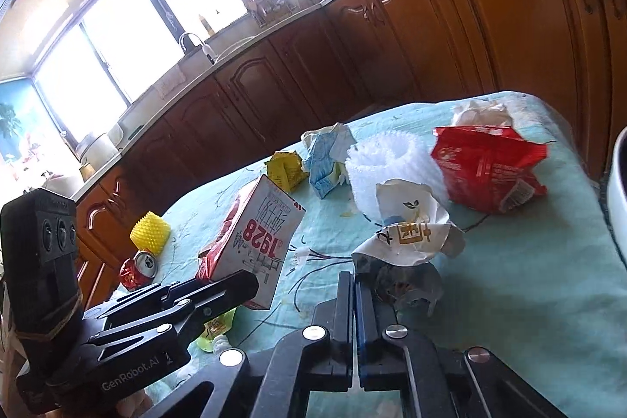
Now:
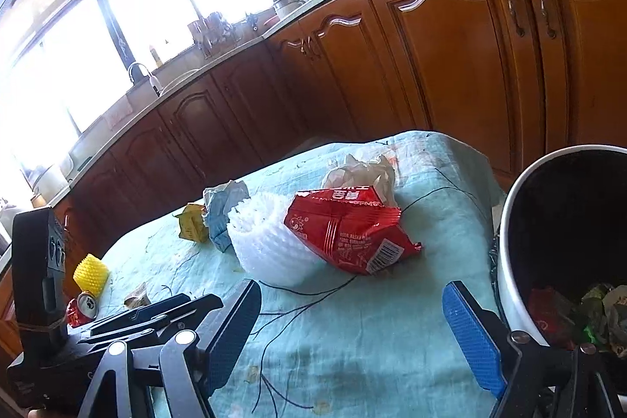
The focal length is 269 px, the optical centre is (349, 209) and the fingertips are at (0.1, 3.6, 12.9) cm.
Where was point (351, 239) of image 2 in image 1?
[505, 170]
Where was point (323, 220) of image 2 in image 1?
[476, 151]
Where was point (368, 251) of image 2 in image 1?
[507, 188]
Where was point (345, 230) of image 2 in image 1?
[499, 161]
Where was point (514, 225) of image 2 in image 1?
[622, 176]
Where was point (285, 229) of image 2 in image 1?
[428, 162]
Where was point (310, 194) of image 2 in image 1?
[457, 127]
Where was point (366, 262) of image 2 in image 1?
[499, 201]
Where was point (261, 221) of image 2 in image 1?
[394, 156]
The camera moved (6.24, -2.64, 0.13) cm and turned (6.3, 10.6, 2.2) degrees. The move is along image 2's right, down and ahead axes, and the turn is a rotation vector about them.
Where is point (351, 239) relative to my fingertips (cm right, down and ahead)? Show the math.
Same point in image 1: (505, 170)
Lens distortion: too large to triangulate
Estimated depth ≈ 15.5 cm
Right of the camera = (x − centre x) × depth ÷ focal length = (351 − 349) × 15.5 ÷ 269 = 0.1 cm
Down from the camera = (y − centre y) × depth ÷ focal length = (239 − 209) × 15.5 ÷ 269 = 1.7 cm
From the fingertips = (right, down, depth) − fingertips = (0.1, 1.7, 15.5) − (0.1, 3.6, 12.9) = (0.0, -1.9, 2.6) cm
Would closing now pinch that exact spot? no
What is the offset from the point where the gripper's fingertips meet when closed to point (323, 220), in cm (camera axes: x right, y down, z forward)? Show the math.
Same point in image 1: (476, 151)
Lens distortion: too large to triangulate
Estimated depth ≈ 16.1 cm
Right of the camera = (x − centre x) × depth ÷ focal length = (323 − 349) × 16.1 ÷ 269 = -1.6 cm
Down from the camera = (y − centre y) × depth ÷ focal length = (220 − 209) × 16.1 ÷ 269 = 0.7 cm
From the fingertips = (right, down, depth) − fingertips = (-1.6, 0.7, 16.1) − (0.1, 3.6, 12.9) = (-1.7, -2.9, 3.2) cm
Would closing now pinch that exact spot? no
